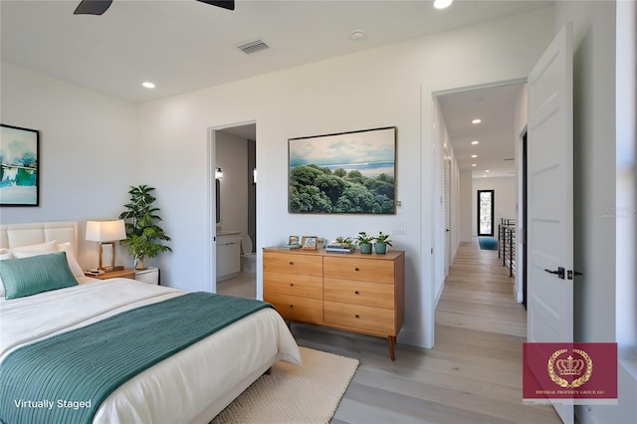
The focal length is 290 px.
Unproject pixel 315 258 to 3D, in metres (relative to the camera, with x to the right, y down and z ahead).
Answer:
(-0.03, 0.44, 2.76)

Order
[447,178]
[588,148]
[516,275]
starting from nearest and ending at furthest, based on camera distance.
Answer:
[588,148], [516,275], [447,178]

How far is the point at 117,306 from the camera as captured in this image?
2113 mm

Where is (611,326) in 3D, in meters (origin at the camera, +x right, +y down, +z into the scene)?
(1.47, 0.58, 1.46)

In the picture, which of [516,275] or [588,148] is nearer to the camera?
[588,148]

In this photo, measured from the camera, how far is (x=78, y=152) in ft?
12.4

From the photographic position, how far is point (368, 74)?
2.99m

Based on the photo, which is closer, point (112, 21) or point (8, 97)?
point (112, 21)

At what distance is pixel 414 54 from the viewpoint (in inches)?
110

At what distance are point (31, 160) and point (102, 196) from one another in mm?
835

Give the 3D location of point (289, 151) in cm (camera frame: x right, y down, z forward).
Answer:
(-34, -70, 339)

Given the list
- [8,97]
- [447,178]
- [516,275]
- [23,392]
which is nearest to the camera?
[23,392]

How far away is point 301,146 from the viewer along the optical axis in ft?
10.9

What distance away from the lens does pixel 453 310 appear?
12.6 feet

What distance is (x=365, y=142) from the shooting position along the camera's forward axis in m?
3.00

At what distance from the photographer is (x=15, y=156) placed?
321 centimetres

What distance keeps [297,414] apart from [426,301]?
1.57 metres

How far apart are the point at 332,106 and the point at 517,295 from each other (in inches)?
147

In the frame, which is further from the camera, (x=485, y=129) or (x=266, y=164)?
(x=485, y=129)

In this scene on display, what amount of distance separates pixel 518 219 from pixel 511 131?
2.24m

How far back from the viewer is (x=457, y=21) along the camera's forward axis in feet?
8.32

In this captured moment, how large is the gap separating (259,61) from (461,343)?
3.65 m

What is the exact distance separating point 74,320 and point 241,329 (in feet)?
3.43
